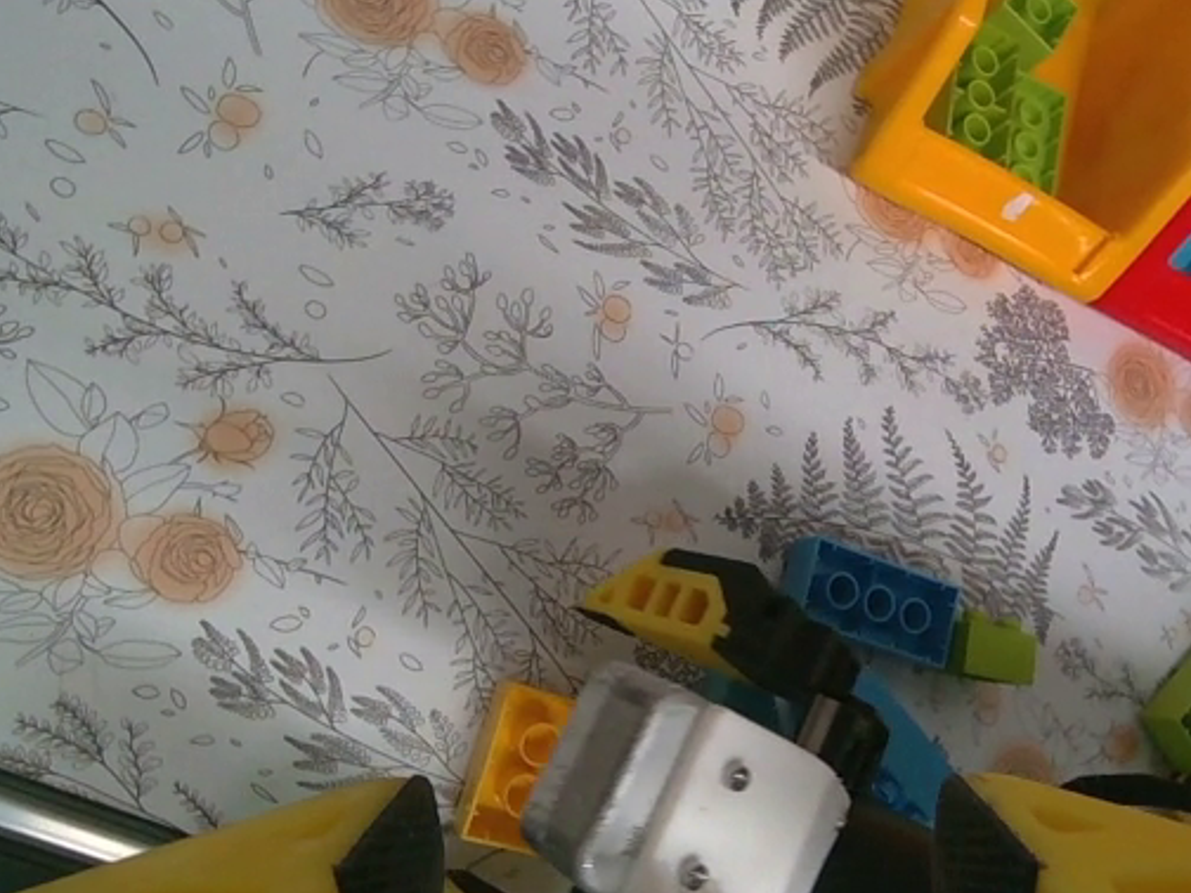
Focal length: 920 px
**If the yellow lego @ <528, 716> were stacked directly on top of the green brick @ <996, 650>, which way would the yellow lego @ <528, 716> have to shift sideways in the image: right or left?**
right

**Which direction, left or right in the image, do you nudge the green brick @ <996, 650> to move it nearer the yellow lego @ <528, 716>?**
left

